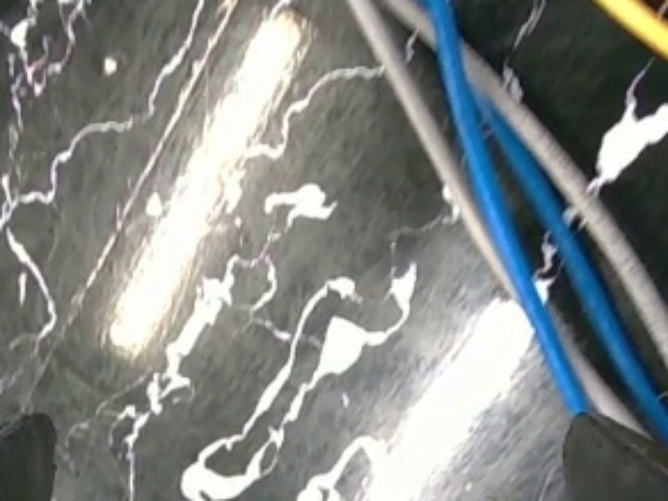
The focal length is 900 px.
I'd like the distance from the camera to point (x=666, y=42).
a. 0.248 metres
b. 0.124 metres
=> a
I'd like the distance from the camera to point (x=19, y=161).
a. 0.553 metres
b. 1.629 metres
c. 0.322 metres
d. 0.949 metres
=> c
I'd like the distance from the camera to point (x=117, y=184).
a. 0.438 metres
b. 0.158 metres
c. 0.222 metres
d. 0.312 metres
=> d
